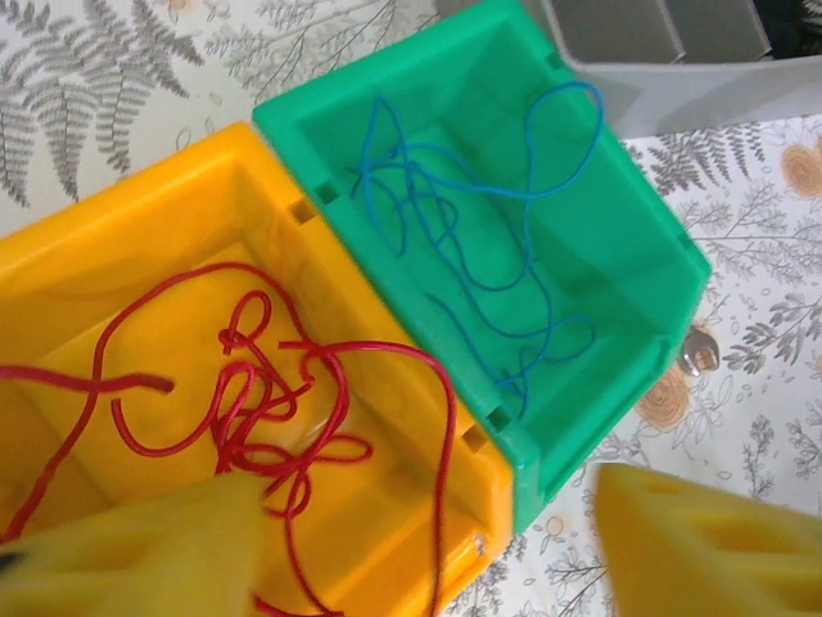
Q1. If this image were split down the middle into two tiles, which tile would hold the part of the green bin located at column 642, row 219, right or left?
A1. right

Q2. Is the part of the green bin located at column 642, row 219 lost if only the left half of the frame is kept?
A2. yes

